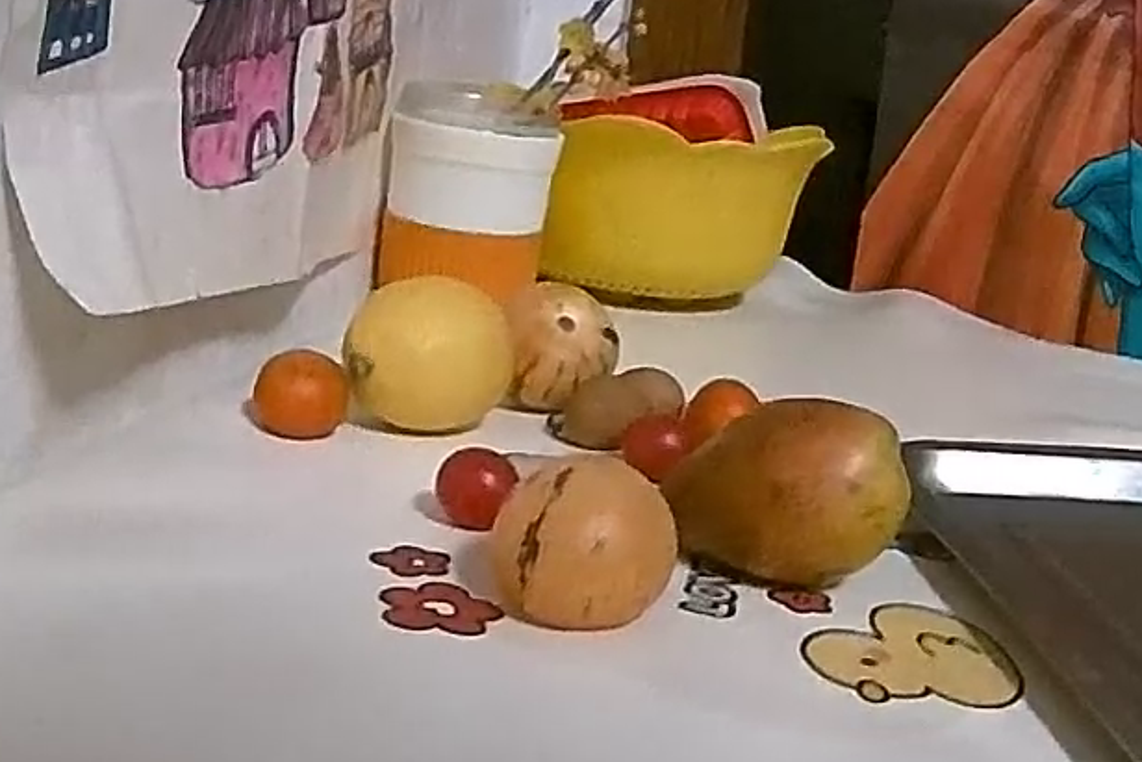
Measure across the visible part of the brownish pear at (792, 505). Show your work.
Real size ≈ 5.3 cm
Edges: (767, 403), (812, 586)
Size in pixels = sqrt((812 - 767)^2 + (586 - 403)^2) = 188 px
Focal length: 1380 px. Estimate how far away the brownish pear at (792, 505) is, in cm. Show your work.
Distance from the camera = focal length * real size / size in pixels = 1380 * 5.3 / 188 = 38.9 cm
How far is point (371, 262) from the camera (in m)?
0.68
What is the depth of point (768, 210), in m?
0.73
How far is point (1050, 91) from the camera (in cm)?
102.5
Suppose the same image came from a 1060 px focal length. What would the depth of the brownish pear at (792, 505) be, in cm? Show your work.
Distance from the camera = focal length * real size / size in pixels = 1060 * 5.3 / 188 = 29.9 cm
